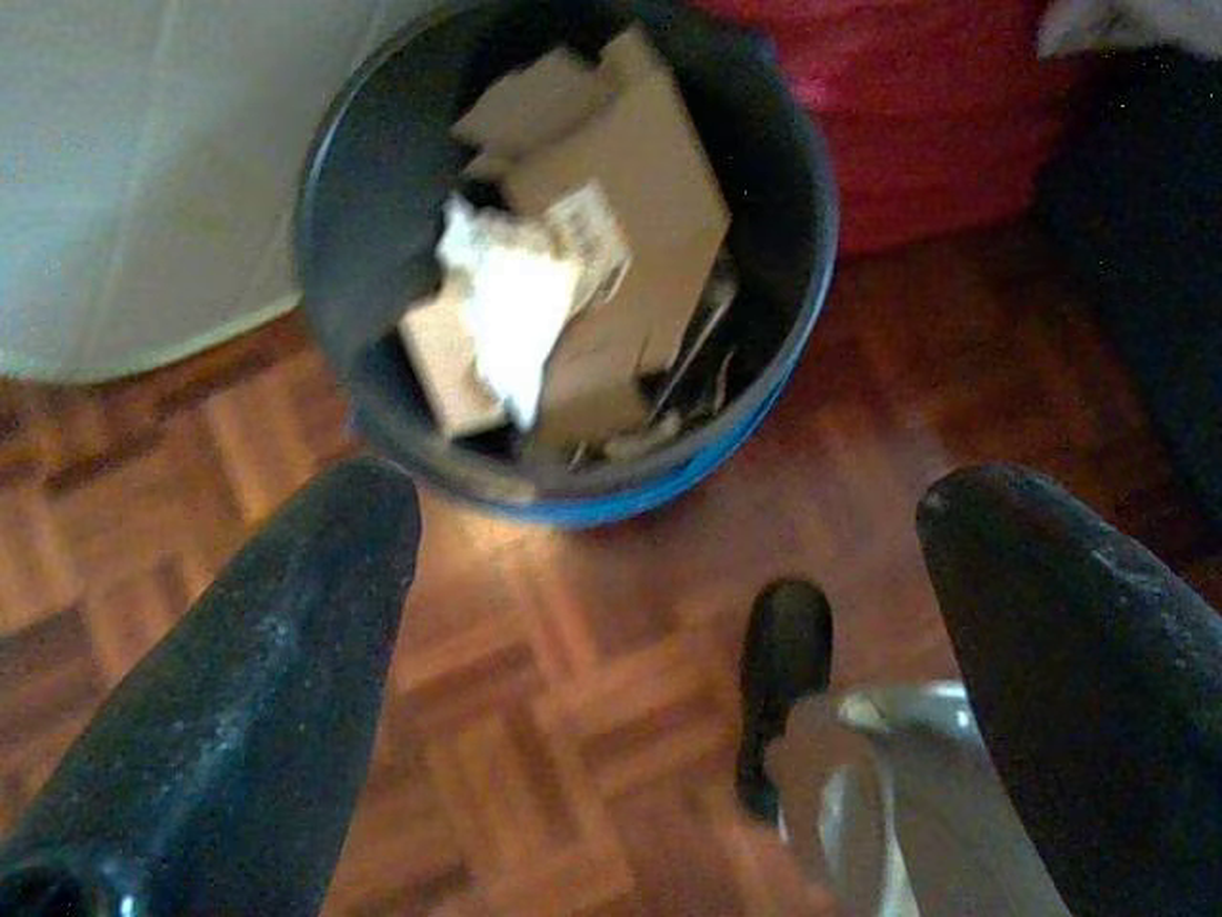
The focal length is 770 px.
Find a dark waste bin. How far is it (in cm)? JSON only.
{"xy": [451, 58], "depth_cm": 45.6}
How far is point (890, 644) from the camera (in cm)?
65.5
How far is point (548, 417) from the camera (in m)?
0.52
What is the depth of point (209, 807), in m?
0.06
